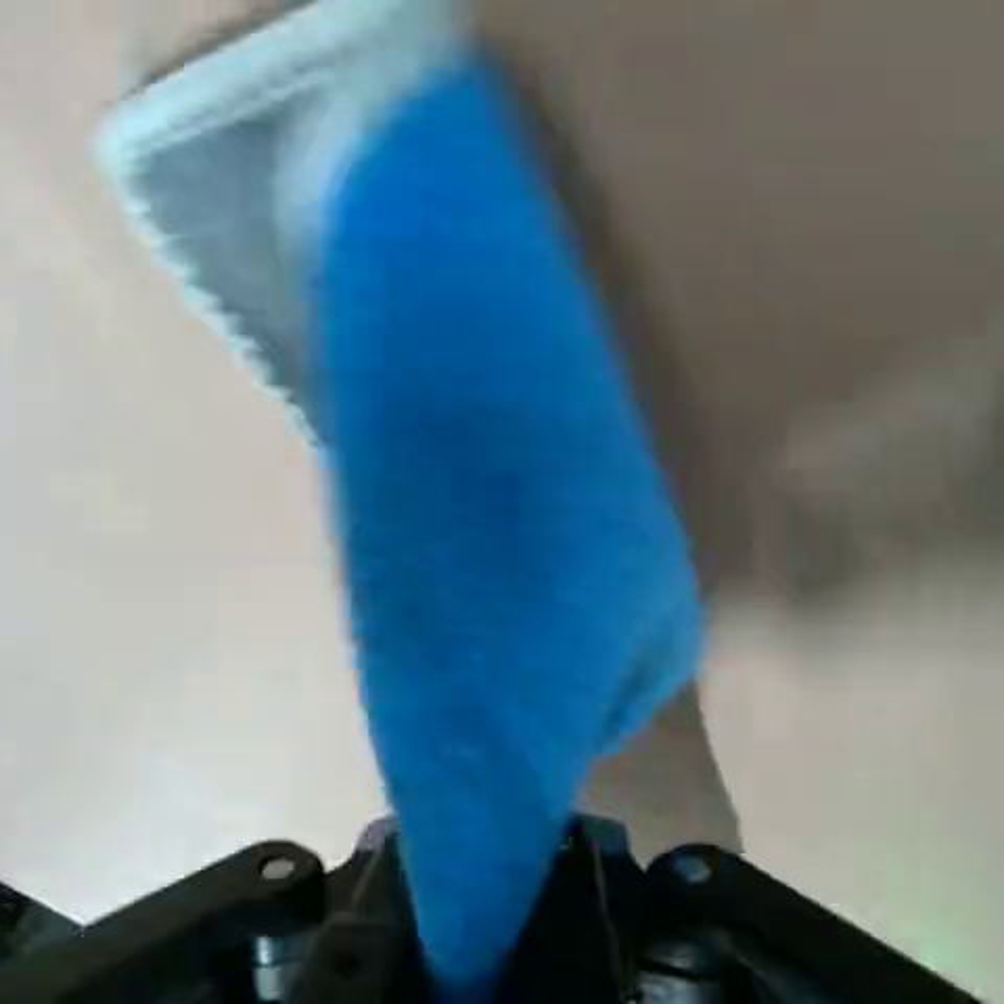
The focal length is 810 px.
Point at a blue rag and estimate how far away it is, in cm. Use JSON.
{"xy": [521, 584], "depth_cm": 10.6}
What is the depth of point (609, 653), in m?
0.113
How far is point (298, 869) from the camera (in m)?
0.105
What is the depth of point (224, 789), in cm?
25.6
